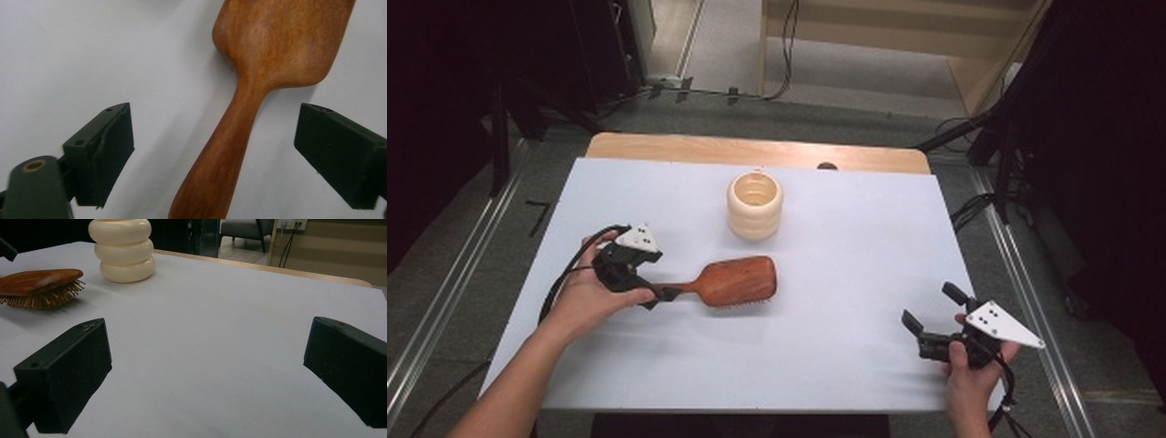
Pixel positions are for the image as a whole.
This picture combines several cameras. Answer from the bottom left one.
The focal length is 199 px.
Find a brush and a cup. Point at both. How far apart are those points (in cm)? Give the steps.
Brush: at (41, 287), depth ~ 24.2 cm
Cup: at (121, 248), depth ~ 32.2 cm
Gap in the image plane ~ 10.6 cm
Depth gap = 32.2 - 24.2 = 8.0 cm
Straight-line distance = sqrt(gap in the image plane**2 + depth gap**2) = sqrt(10.6**2 + 8.0**2) = 13.3 cm
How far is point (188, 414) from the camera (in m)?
0.147
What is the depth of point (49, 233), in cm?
111.2
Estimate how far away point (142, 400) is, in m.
0.158
